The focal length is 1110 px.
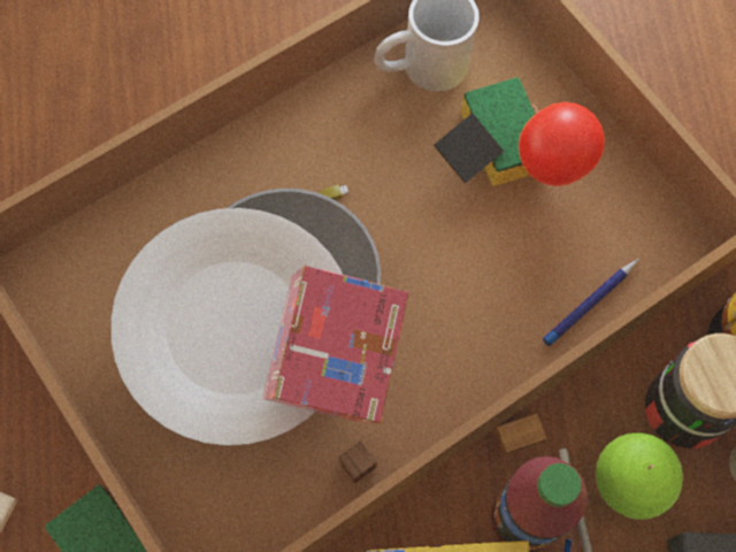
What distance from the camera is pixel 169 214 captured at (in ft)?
3.45

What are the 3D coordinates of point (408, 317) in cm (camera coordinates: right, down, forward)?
(3.8, 3.9, 102.1)

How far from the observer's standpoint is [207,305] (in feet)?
3.16

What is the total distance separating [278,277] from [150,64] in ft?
0.96

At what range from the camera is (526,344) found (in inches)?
39.94

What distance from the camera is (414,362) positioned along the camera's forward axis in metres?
1.00

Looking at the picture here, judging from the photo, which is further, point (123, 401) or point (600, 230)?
point (600, 230)

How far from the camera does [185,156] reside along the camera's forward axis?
1.07 meters

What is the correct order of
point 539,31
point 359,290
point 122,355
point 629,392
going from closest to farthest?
point 359,290, point 122,355, point 629,392, point 539,31

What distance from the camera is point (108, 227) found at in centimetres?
104.6

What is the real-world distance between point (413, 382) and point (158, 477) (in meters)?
0.24

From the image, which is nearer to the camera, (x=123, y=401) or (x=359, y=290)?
(x=359, y=290)

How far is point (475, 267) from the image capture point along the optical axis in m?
1.04

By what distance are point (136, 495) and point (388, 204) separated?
1.164 feet

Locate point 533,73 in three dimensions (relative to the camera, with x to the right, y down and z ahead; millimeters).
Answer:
(167, -205, 1118)

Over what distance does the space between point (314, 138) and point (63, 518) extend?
16.70 inches

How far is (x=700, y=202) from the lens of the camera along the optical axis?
1.05m

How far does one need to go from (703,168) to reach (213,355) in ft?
1.55

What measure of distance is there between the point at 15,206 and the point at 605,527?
0.59 meters

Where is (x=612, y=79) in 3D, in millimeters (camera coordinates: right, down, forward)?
(235, -188, 1063)

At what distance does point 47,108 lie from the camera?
1093mm

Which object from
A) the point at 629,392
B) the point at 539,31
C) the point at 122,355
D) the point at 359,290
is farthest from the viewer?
the point at 539,31
